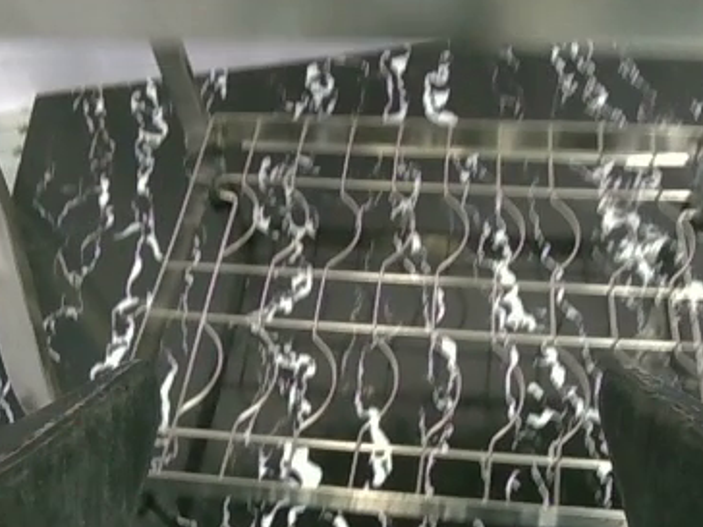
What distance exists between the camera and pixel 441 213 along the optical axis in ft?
1.96

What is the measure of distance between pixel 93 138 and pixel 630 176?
1.541 feet

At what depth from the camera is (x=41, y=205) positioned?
0.65m

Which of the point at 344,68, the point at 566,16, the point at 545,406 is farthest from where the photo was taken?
the point at 344,68

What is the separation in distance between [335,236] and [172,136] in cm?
19.6

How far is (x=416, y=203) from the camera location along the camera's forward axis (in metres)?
0.60

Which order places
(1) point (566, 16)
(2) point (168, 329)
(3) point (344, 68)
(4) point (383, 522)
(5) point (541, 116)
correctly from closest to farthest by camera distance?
(1) point (566, 16) → (4) point (383, 522) → (2) point (168, 329) → (5) point (541, 116) → (3) point (344, 68)

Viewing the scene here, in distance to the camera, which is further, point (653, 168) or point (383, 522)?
point (653, 168)

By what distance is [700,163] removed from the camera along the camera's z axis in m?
0.59

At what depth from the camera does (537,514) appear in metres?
0.45

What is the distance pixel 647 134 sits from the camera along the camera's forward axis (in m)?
0.62

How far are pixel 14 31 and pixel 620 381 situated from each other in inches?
6.88

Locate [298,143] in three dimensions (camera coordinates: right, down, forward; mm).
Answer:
(-45, -103, 656)

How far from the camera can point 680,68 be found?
0.67m

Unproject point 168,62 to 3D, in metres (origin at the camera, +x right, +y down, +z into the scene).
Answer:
(-0.122, -0.135, 0.519)

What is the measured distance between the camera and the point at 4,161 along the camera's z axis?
0.71 metres

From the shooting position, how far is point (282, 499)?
47.1cm

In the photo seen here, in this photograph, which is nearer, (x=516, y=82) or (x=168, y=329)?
(x=168, y=329)

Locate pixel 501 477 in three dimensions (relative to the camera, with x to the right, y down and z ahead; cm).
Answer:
(9.4, 13.4, 46.2)

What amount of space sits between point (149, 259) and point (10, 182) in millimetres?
179

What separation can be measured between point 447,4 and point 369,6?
0.02m

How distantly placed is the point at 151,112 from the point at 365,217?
24.4 cm

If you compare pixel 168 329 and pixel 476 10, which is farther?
pixel 168 329
